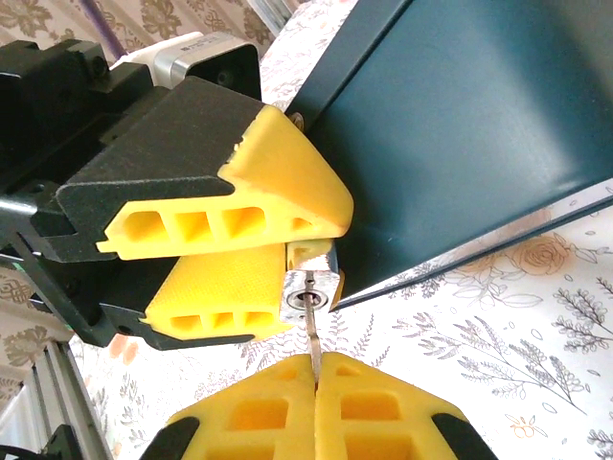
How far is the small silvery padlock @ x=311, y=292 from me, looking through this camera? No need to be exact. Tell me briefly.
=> The depth of the small silvery padlock @ x=311, y=292 is 11 cm.
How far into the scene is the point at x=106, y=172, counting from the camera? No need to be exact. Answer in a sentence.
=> Relative to the camera, the point at x=106, y=172 sits at a depth of 8 cm.
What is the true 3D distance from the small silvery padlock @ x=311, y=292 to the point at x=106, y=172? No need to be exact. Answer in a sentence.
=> The distance from the small silvery padlock @ x=311, y=292 to the point at x=106, y=172 is 6 cm.
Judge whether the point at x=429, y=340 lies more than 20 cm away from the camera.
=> yes
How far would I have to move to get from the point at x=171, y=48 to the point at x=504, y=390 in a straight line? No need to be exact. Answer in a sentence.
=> The distance of the point at x=171, y=48 from the point at x=504, y=390 is about 23 cm.
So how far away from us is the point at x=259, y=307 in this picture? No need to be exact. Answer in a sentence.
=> The camera sees the point at x=259, y=307 at a depth of 12 cm.
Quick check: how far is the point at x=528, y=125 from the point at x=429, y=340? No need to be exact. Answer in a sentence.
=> Measured point to point, the point at x=528, y=125 and the point at x=429, y=340 are 19 cm apart.
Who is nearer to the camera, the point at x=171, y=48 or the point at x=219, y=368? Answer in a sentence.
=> Depth-wise, of the point at x=171, y=48 and the point at x=219, y=368, the nearer is the point at x=171, y=48.
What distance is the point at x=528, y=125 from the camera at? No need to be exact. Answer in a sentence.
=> The point at x=528, y=125 appears at a camera distance of 8 cm.
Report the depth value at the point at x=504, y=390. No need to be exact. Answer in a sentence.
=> The distance between the camera and the point at x=504, y=390 comes out to 20 cm.
